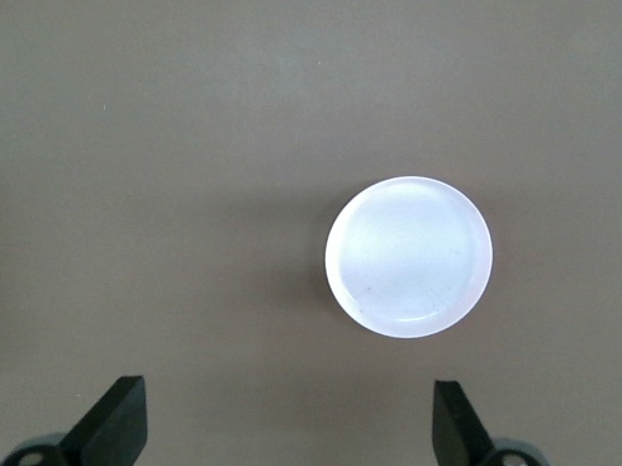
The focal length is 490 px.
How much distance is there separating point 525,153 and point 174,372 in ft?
1.582

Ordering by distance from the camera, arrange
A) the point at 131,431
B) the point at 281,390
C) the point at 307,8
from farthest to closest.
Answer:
the point at 281,390
the point at 307,8
the point at 131,431

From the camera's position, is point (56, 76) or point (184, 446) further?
point (184, 446)

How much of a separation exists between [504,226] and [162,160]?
0.393 metres

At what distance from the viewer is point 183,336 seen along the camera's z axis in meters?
0.592

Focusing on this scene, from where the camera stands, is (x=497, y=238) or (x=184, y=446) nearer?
(x=497, y=238)

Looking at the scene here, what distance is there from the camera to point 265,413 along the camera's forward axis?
608 millimetres

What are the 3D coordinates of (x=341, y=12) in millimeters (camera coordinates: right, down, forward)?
(32, -235, 511)

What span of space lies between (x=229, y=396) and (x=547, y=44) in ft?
1.781

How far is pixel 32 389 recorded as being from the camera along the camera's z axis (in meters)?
0.615

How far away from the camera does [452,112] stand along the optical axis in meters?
0.526

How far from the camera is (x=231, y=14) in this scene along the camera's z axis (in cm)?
51.6

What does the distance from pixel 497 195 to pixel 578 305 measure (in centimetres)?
16.5

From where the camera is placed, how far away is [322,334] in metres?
0.585

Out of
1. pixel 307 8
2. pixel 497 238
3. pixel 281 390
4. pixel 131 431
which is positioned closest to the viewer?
pixel 131 431

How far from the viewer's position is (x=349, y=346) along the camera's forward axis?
0.586 meters

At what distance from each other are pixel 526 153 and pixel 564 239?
11.0cm

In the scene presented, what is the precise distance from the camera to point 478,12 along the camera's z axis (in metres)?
0.505

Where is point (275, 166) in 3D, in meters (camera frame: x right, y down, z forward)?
(-0.039, -0.074, 0.547)

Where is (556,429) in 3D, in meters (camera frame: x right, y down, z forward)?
(0.301, 0.241, 0.596)

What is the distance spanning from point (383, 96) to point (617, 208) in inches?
11.59

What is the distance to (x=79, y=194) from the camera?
0.563 metres
